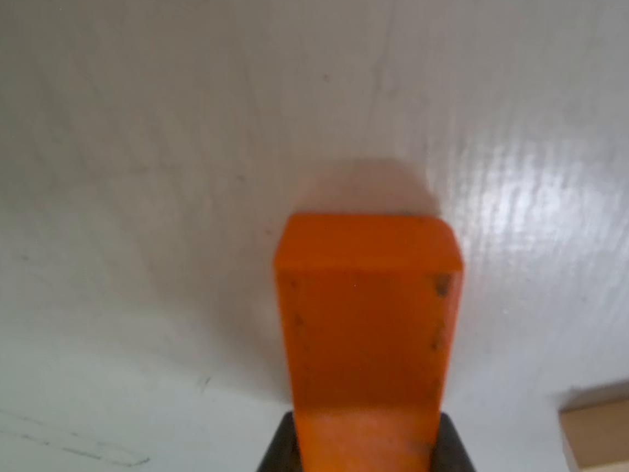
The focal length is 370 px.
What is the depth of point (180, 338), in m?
0.08
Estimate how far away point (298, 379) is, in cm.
6.7
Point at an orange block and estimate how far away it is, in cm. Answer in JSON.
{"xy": [370, 339], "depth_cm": 6.1}
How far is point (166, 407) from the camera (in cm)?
10.0
